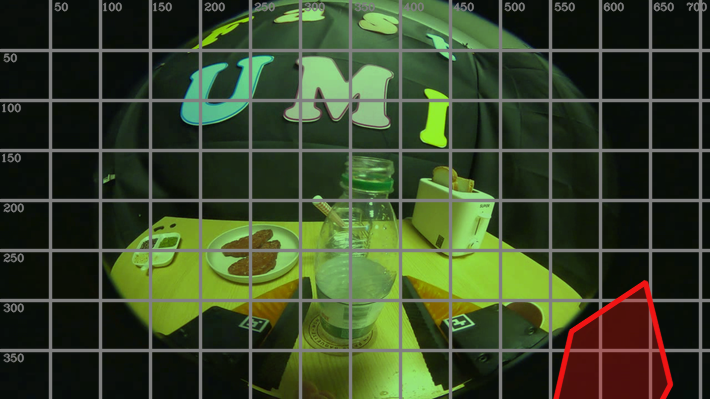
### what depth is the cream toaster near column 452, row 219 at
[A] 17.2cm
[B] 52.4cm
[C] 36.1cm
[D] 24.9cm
[C]

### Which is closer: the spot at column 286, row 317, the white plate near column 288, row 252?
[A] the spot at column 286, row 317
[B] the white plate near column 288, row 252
[A]

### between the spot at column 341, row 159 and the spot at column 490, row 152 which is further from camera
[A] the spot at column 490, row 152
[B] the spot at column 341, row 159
[A]

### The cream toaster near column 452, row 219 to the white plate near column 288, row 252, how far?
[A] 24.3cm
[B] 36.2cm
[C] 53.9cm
[B]

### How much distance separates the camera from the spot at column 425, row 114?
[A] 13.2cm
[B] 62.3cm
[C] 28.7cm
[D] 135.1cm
[B]

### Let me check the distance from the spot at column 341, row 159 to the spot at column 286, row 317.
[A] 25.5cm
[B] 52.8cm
[B]

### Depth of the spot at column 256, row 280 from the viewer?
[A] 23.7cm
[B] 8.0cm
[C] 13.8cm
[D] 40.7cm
[A]

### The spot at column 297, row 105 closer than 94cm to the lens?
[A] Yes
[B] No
[A]

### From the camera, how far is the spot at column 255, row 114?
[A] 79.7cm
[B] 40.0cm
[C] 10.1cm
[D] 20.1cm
[B]

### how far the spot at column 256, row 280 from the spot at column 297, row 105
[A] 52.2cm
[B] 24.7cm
[A]

